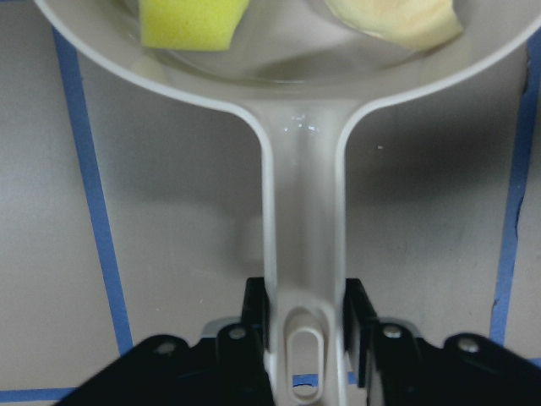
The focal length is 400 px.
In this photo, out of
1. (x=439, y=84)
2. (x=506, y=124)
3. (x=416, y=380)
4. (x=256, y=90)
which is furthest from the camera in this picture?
(x=506, y=124)

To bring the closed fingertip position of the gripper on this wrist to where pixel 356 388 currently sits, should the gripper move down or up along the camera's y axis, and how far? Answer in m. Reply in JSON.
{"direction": "down", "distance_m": 0.085}

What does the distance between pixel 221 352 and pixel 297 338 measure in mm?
64

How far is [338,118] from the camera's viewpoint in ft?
0.48

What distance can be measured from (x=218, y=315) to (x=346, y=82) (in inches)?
6.07

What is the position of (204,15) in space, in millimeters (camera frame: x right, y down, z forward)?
(-30, -77, 164)

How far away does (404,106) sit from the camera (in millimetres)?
209

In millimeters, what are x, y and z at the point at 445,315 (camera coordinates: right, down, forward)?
(105, 71, 247)

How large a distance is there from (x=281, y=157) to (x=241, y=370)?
0.09m

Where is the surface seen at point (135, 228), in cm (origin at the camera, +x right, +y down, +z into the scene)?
(-8.1, 1.5, 22.5)

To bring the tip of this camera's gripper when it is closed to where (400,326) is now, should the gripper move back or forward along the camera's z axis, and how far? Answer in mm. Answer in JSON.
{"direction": "back", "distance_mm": 48}

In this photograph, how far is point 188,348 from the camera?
10.8cm

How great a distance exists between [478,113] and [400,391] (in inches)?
6.98

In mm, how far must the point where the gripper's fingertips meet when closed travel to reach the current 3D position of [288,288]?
9

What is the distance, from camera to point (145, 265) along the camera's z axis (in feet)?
0.76

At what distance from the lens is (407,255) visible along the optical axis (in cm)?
23.5

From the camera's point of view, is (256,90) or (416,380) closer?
(416,380)

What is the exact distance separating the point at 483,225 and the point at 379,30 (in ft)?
0.42

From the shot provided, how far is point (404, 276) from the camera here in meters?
0.24

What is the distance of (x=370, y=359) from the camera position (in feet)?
0.36

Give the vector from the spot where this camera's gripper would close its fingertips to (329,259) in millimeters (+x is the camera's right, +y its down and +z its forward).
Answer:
(9, -17, -6)

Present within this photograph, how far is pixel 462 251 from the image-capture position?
235 mm

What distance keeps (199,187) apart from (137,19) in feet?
0.29

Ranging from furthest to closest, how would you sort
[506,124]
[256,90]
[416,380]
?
[506,124]
[256,90]
[416,380]

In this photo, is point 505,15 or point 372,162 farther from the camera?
point 372,162

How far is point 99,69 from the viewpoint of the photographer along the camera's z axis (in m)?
0.20

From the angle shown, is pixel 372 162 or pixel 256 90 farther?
pixel 372 162
